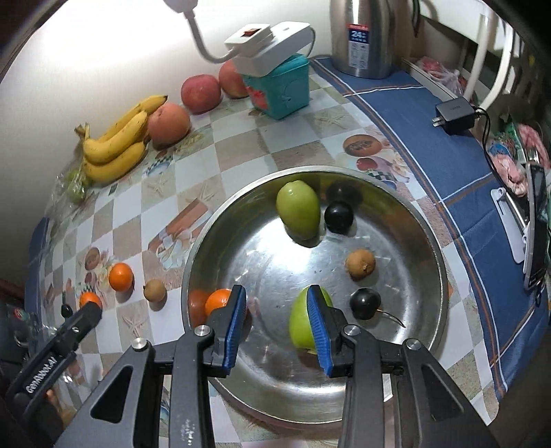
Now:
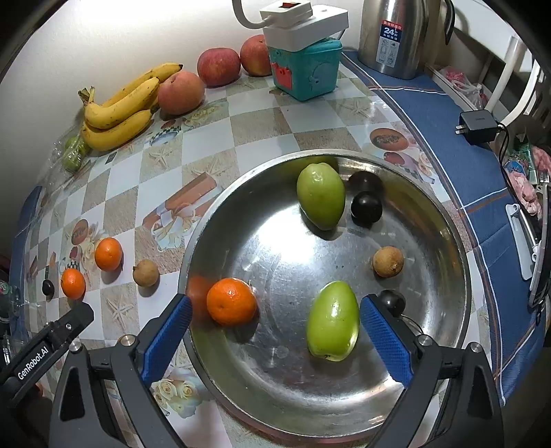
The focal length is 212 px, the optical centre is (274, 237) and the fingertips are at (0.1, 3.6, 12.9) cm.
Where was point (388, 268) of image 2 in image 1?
[359, 269]
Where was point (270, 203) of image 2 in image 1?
[255, 220]
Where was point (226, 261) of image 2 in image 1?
[219, 274]
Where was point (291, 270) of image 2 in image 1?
[276, 278]
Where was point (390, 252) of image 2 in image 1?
[360, 254]
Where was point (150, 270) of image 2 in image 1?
[158, 288]
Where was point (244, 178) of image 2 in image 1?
[228, 202]
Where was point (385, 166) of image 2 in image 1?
[353, 175]
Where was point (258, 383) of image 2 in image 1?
[254, 377]
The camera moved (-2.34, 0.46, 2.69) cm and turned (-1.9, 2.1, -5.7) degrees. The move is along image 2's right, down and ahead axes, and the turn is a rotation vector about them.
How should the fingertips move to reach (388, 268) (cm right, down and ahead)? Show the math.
In image 1: (359, 269)
Lens distortion: too large to triangulate
Estimated depth ≈ 14.2 cm
Right of the camera ≈ 8.6 cm
Down from the camera ≈ 2.4 cm
From the fingertips = (right, down, depth) − fingertips = (8.6, 2.4, 14.2) − (0.1, 3.6, 12.9) = (8.5, -1.2, 1.3) cm
Between the fingers? no
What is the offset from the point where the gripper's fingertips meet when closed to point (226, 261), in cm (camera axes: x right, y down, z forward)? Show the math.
In image 1: (219, 274)
Lens distortion: too large to triangulate
Estimated depth ≈ 17.1 cm
Right of the camera = (x − centre x) × depth / focal length = (226 − 274) × 17.1 / 212 = -3.9 cm
Down from the camera = (y − centre y) × depth / focal length = (261 − 237) × 17.1 / 212 = 1.9 cm
From the fingertips = (right, down, depth) − fingertips = (-3.9, 1.9, 17.1) − (0.1, 3.6, 12.9) = (-4.0, -1.7, 4.2) cm
Between the fingers? no
